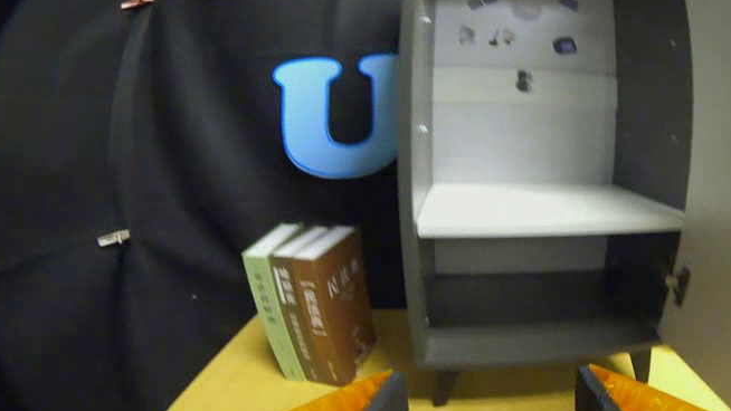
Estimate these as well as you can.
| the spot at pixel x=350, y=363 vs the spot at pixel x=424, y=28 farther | The spot at pixel x=350, y=363 |
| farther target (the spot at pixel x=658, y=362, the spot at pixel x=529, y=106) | The spot at pixel x=529, y=106 |
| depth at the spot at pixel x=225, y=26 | 75.7 centimetres |
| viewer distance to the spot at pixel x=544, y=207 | 43.8 centimetres |
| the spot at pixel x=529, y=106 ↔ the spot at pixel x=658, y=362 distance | 59.9 centimetres |
